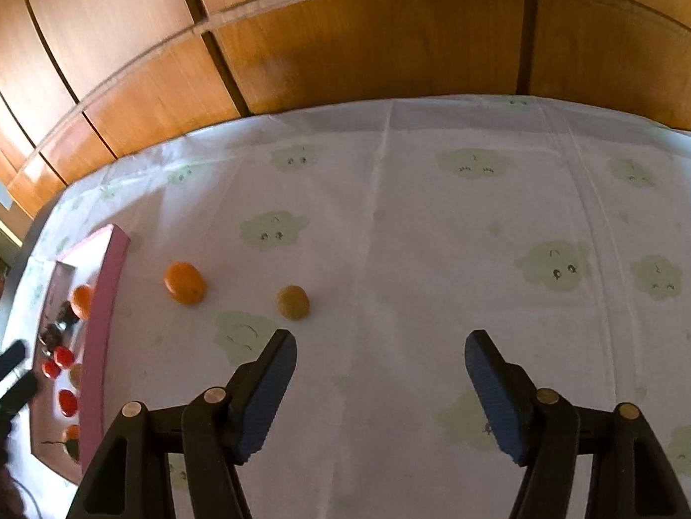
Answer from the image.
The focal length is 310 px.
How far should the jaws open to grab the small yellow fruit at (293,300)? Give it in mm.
Roughly 23 mm
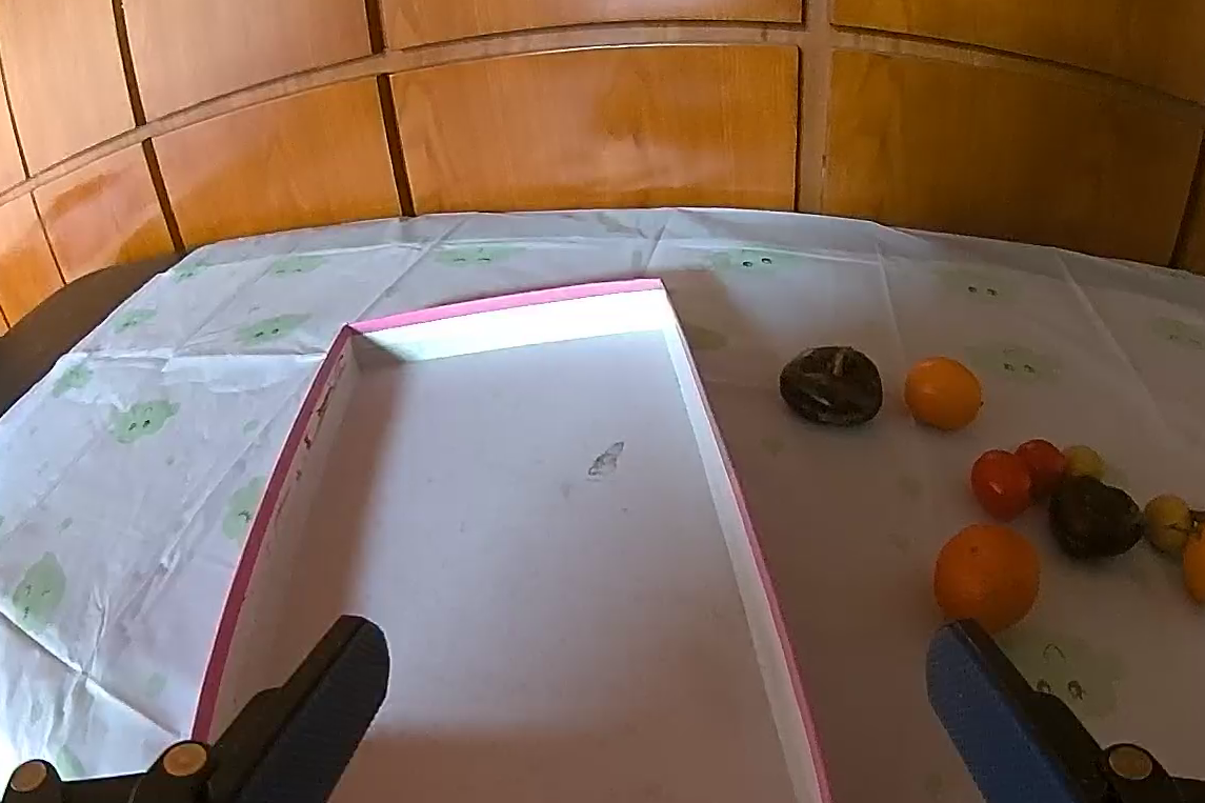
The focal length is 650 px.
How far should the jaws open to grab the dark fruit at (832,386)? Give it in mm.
Roughly 49 mm
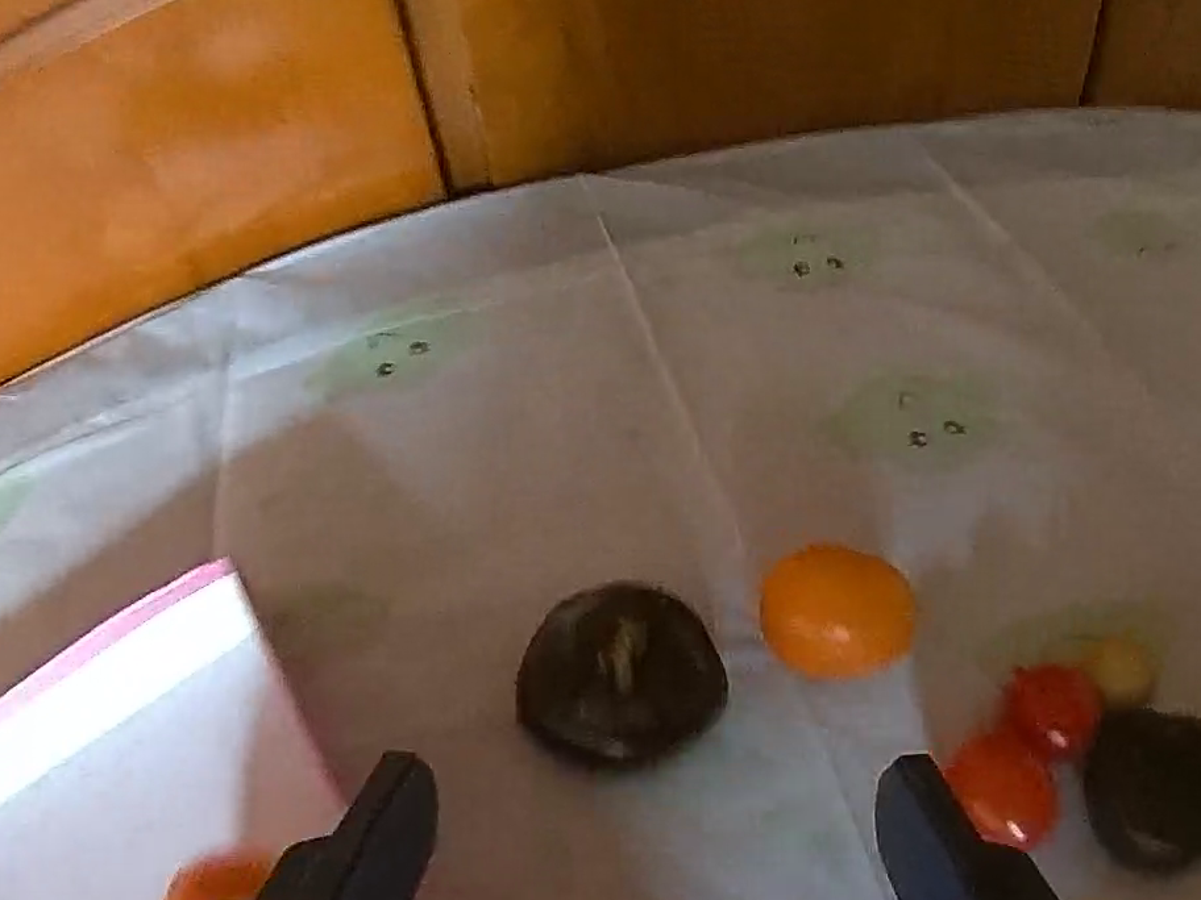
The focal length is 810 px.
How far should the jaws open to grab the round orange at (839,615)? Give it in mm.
Roughly 39 mm
